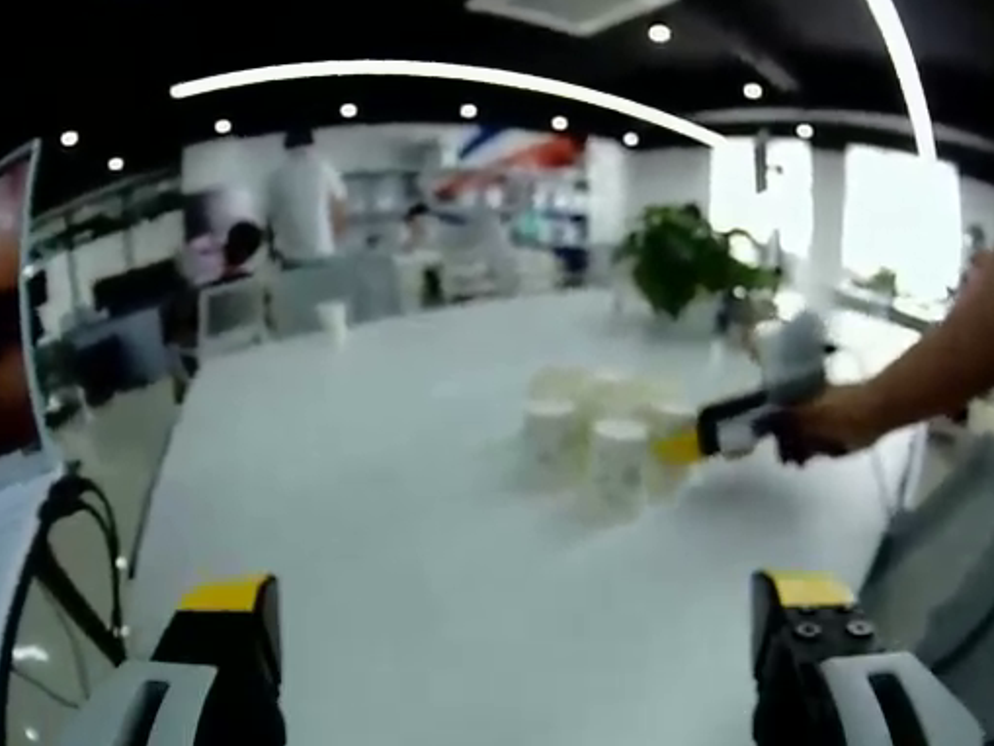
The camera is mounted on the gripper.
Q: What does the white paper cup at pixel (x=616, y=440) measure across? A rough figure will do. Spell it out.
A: five centimetres
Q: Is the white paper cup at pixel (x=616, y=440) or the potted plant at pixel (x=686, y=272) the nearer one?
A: the white paper cup
